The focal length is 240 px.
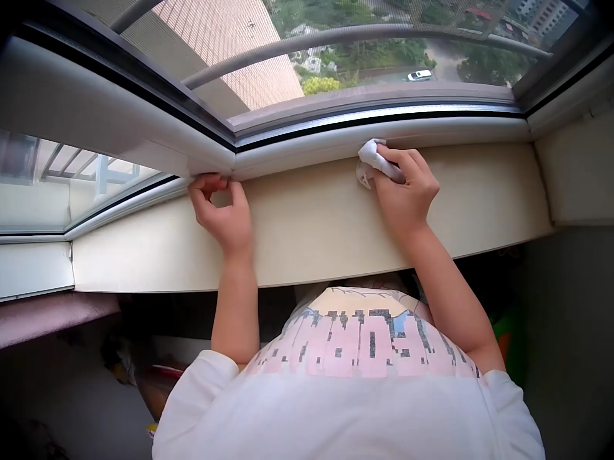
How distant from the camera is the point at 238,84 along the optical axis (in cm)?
222.7

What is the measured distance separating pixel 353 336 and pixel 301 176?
0.841 ft

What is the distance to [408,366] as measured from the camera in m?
0.174

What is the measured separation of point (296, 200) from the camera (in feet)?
1.238

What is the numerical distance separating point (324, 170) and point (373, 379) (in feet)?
1.005

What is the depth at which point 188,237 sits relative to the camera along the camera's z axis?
406 millimetres

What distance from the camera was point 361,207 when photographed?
14.07 inches

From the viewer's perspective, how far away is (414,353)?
0.610 ft

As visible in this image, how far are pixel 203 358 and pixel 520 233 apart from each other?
0.565 m

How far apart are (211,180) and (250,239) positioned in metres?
0.103

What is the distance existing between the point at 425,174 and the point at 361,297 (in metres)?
0.177

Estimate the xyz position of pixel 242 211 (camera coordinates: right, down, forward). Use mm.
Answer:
(-90, -25, 318)

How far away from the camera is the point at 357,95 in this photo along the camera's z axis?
275mm

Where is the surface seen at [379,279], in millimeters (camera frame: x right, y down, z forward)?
(137, 94, 426)

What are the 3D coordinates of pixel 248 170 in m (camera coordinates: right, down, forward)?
(-0.084, -0.084, 0.320)

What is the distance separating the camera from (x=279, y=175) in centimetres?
38.4

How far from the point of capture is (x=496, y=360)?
0.670ft
